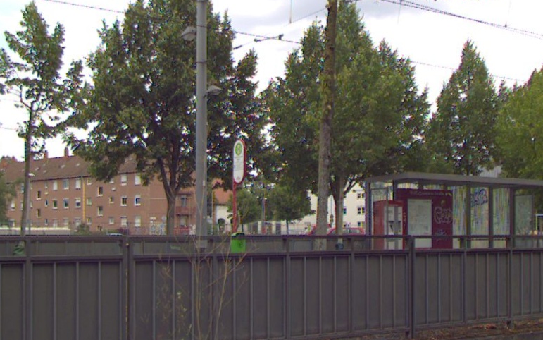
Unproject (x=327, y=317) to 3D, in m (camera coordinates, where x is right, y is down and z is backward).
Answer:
(0.48, 1.23, -5.99)

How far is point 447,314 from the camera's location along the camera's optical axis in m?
6.83

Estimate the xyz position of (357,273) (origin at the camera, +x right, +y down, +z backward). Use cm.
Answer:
(76, 89, -623)

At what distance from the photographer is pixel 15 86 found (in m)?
16.5

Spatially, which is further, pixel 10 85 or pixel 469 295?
pixel 10 85

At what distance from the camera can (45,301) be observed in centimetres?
462

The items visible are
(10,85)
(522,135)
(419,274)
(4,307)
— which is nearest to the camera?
(4,307)

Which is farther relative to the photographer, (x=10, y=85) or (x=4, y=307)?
(x=10, y=85)

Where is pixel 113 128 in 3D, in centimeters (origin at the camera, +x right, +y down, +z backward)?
(-683, -173, -2946)

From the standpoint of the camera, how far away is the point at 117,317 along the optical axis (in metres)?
4.90

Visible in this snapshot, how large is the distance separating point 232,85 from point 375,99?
533 inches

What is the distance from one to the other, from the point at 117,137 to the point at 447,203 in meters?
14.2

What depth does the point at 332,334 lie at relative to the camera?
20.4 feet

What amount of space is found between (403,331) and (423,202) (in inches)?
714

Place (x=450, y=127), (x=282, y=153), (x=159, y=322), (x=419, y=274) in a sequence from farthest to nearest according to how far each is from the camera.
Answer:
(x=450, y=127), (x=282, y=153), (x=419, y=274), (x=159, y=322)

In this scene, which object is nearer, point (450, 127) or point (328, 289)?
point (328, 289)

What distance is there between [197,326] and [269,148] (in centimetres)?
2798

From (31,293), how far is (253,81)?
96.7ft

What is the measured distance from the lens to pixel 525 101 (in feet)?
90.6

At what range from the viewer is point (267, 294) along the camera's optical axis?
5.67 metres

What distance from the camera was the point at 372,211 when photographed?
2271cm

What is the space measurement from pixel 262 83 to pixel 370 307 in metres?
28.0

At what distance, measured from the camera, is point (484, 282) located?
725 centimetres
